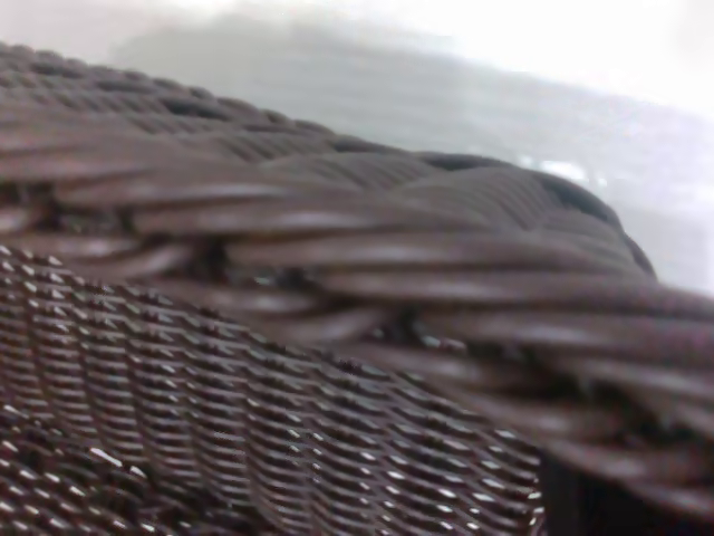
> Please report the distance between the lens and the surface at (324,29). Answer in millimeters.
227 millimeters from the camera.
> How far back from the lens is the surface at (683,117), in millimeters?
Maybe 189 millimeters.
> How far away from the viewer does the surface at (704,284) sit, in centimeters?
I'd estimate 19.6 centimeters.
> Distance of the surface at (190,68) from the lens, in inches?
I'd say 9.9 inches.
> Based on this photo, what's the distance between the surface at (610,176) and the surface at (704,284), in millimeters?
Straight line: 40 millimeters.
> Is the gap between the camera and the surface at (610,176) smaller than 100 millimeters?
No.
